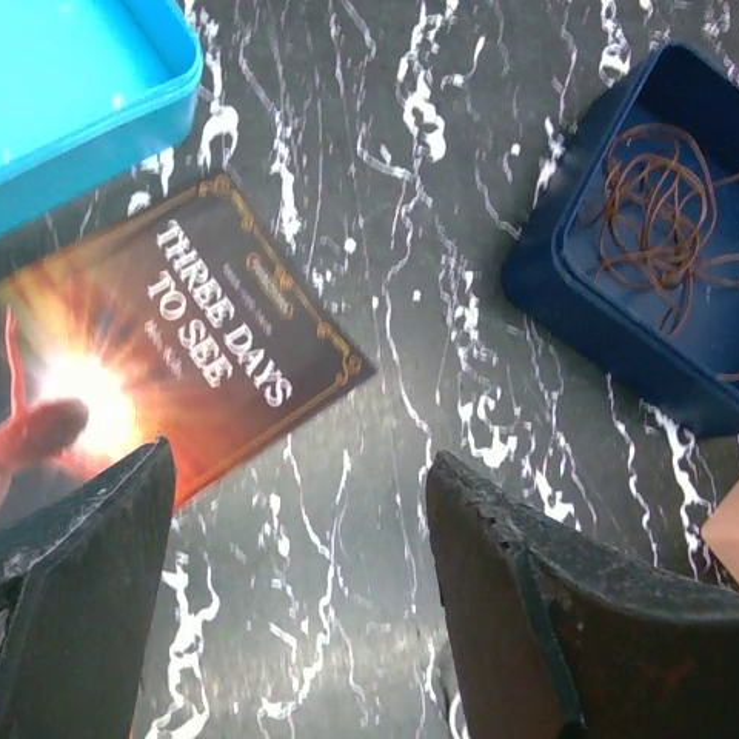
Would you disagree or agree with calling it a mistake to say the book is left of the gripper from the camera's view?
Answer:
Disagree.
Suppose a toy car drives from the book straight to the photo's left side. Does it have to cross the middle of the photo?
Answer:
No.
